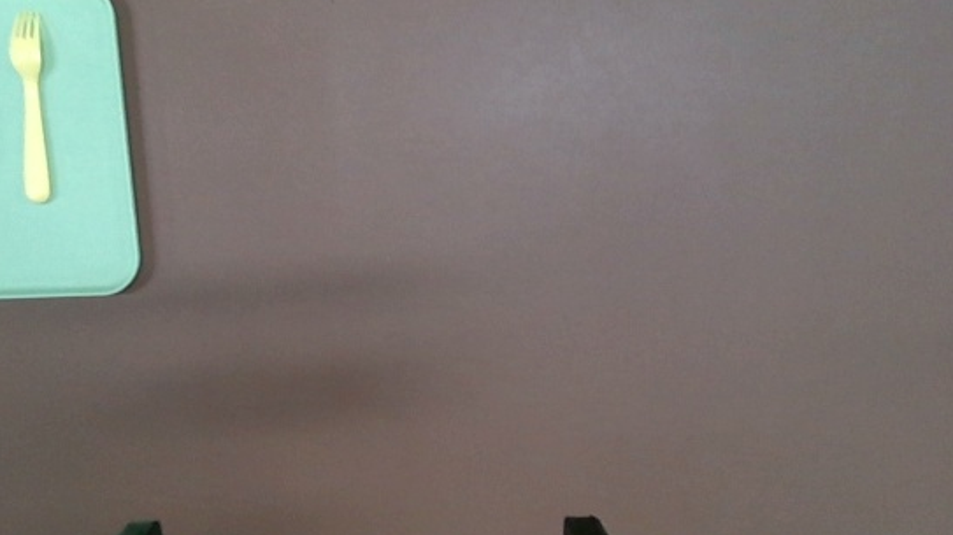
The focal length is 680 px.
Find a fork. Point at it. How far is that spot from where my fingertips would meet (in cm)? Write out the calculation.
Where the fingertips would meet: at (365, 528), depth ≈ 16.4 cm
Fork: at (28, 102), depth ≈ 57.1 cm
Forward = object depth − fingertip depth = 57.1 − 16.4 = 40.7 cm
Right of the fingertips ≈ -31.2 cm
Down from the fingertips ≈ -21.2 cm
Distance = √(forward² + right² + down²) = √(40.7² + (-31.2)² + (-21.2)²) = 55.5 cm
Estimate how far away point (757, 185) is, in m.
0.552
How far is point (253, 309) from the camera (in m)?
0.595
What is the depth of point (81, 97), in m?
0.569
